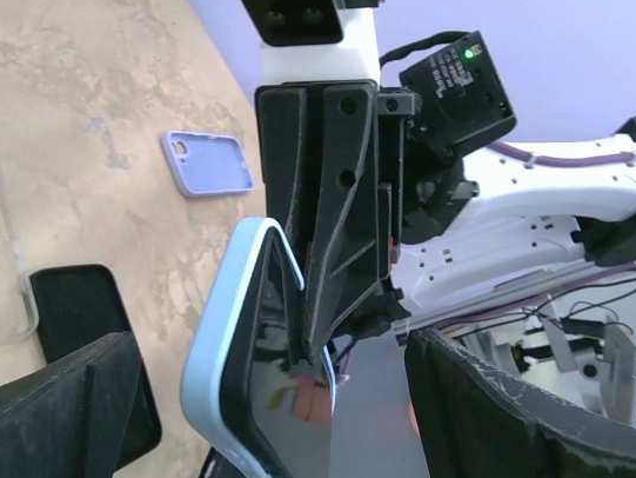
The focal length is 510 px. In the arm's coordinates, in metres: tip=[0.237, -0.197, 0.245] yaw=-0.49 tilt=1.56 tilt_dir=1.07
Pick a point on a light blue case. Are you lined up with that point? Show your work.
Light blue case: at (211, 342)
Spot straight below the gripper: (258, 347)
Error right in the picture ≈ -0.012 m
Error up in the picture ≈ -0.002 m
Picture right, in the arm's axes = (cos(yaw), sin(yaw)) = (cos(-0.49), sin(-0.49)) = (0.882, -0.471)
Picture up, in the arm's axes = (-sin(yaw), cos(yaw)) = (0.471, 0.882)
Move = error right × picture right + error up × picture up = -0.012 × (0.882, -0.471) + (-0.002) × (0.471, 0.882) = (-0.012, 0.004) m
Target = tip + move = (0.237, -0.197) + (-0.012, 0.004) = (0.225, -0.193) m
Length of the move = √((-0.012)² + 0.004²) = 0.013 m
Lined up (within 0.02 m)? 0.013 < 0.02, so yes
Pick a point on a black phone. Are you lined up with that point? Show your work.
Black phone: at (75, 294)
Spot straight below the gripper: (258, 347)
Error right in the picture ≈ 0.054 m (measured parallel to the ground, though from here the point appears left of the landing spot)
Error up in the picture ≈ 0.151 m
Picture right, in the arm's axes = (cos(yaw), sin(yaw)) = (cos(-0.49), sin(-0.49)) = (0.882, -0.471)
Picture up, in the arm's axes = (-sin(yaw), cos(yaw)) = (0.471, 0.882)
Move = error right × picture right + error up × picture up = 0.054 × (0.882, -0.471) + 0.151 × (0.471, 0.882) = (0.119, 0.108) m
Target = tip + move = (0.237, -0.197) + (0.119, 0.108) = (0.356, -0.089) m
Length of the move = √(0.119² + 0.108²) = 0.161 m
Lined up (within 0.02 m)? 0.161 ≥ 0.02, so no
